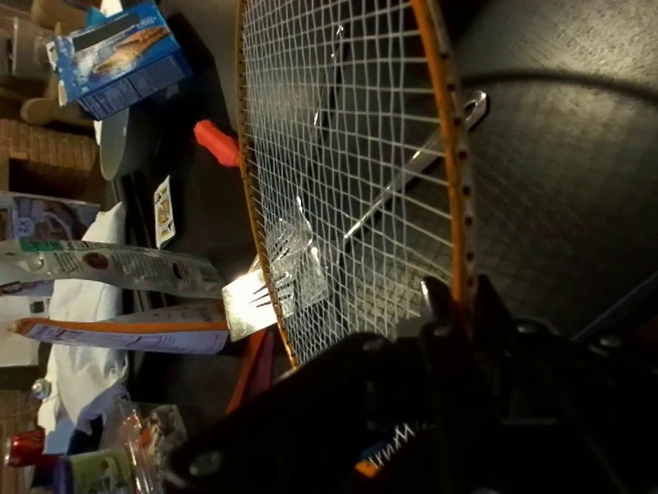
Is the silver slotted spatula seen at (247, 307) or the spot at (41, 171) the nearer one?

The silver slotted spatula seen at (247, 307), it seems.

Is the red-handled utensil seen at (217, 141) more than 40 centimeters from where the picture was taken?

Yes

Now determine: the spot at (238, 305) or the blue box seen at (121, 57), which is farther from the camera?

The blue box seen at (121, 57) is the farther one.

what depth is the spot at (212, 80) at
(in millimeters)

674 millimeters.

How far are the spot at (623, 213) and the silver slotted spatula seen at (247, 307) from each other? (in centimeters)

My estimate is 32.1 centimeters.

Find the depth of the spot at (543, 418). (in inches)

I'd estimate 3.8 inches.

